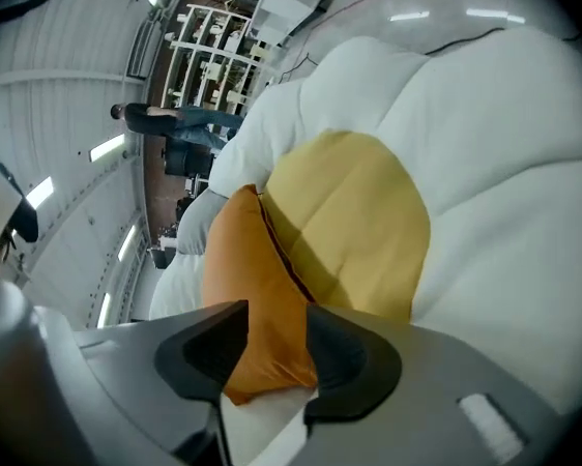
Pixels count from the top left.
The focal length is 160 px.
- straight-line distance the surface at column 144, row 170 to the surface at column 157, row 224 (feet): 6.7
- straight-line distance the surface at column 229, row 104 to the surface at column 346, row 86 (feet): 14.4
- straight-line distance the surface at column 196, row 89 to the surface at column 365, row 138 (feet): 14.9
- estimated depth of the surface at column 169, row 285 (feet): 1.2
